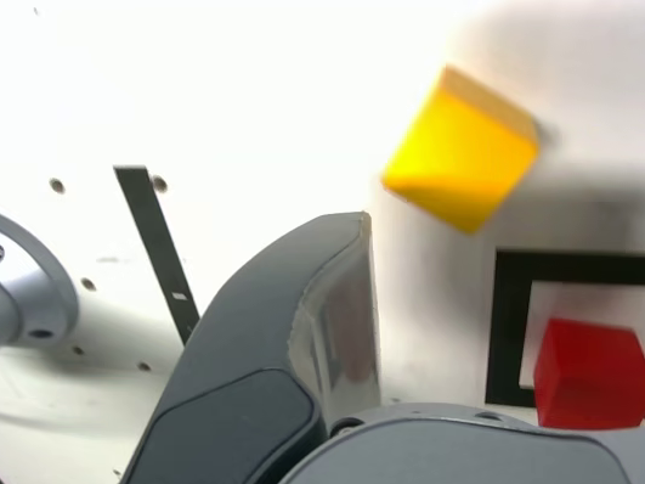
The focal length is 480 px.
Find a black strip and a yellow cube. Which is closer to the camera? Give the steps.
Black strip: at (134, 178), depth: about 24.2 cm
Yellow cube: at (469, 147), depth: about 15.7 cm
Compare the depths: 15.7 < 24.2
Closer: yellow cube
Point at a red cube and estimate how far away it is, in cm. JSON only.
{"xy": [593, 376], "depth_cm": 20.2}
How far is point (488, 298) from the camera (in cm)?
23.7
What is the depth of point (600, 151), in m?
0.188
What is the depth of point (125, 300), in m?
0.294
